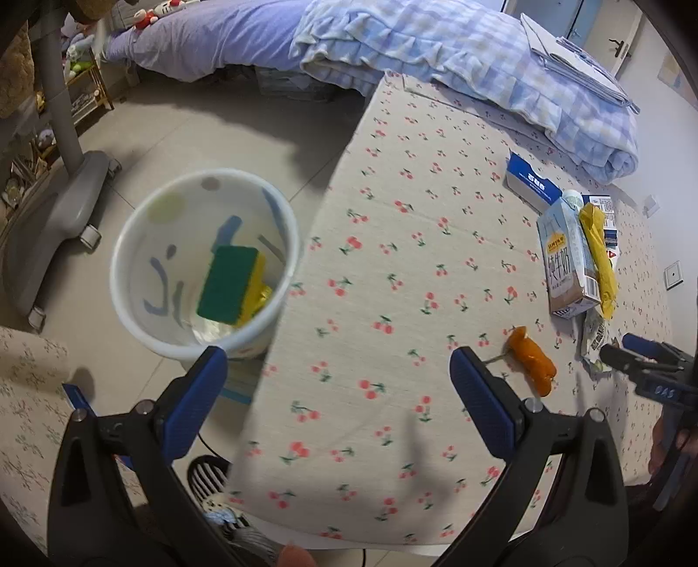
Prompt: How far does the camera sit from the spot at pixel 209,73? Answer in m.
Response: 0.636

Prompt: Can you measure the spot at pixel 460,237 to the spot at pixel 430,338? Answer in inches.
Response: 3.9

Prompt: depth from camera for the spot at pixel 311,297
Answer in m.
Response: 0.189

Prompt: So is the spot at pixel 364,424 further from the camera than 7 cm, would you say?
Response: Yes

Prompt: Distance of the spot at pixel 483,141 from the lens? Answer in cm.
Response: 30.1

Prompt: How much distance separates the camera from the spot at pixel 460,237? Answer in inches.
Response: 8.8

